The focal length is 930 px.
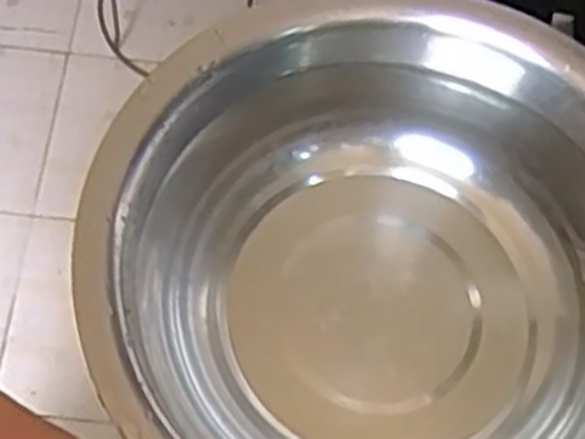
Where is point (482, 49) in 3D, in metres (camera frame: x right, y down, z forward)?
(0.103, -0.092, 0.509)

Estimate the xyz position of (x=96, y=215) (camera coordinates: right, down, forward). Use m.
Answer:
(-0.091, -0.002, 0.430)

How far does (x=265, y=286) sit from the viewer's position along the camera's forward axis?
0.513 metres

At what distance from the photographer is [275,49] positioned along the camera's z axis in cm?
50.5

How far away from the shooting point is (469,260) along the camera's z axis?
53.9cm

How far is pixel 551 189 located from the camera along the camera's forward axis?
0.536 m

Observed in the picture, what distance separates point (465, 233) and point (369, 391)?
4.44 inches

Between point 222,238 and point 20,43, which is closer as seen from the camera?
point 222,238

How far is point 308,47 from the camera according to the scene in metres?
0.513

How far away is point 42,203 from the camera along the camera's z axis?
1441 mm

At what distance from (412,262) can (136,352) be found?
7.03 inches

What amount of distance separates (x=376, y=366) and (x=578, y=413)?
10.5 cm

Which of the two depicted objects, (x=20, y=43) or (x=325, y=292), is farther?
(x=20, y=43)

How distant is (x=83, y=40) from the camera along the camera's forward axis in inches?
61.72

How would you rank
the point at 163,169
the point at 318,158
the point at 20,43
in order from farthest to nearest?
the point at 20,43 → the point at 318,158 → the point at 163,169

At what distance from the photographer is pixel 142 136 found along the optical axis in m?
0.461

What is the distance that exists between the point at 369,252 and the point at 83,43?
1.156 m

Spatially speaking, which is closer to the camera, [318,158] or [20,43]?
[318,158]

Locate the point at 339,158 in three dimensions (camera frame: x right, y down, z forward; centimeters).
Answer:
(2.7, -3.5, 53.3)

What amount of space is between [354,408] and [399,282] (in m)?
0.077

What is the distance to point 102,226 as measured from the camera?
0.428m

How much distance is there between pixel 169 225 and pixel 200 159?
1.68 inches

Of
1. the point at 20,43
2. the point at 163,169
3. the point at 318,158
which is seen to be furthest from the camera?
the point at 20,43
